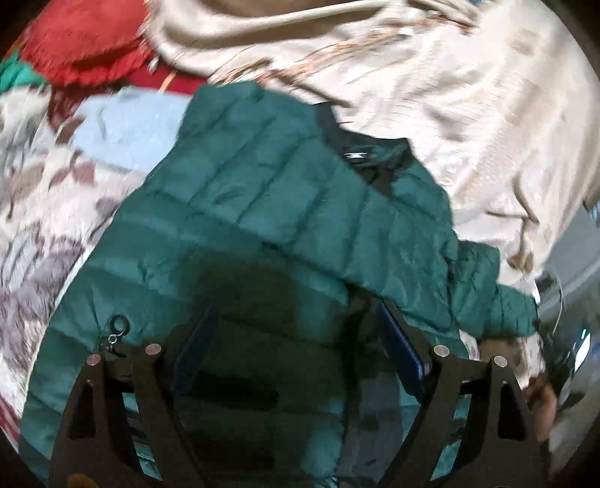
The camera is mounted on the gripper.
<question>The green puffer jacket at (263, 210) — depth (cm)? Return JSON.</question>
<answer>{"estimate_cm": 21.1}</answer>
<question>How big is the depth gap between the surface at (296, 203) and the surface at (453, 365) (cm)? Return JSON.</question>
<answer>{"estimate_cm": 17.1}</answer>
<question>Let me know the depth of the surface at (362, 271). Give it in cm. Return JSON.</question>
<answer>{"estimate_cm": 22.5}</answer>
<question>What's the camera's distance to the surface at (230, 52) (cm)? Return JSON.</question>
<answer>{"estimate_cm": 27.0}</answer>
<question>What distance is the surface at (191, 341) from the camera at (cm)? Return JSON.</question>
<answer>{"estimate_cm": 7.6}</answer>
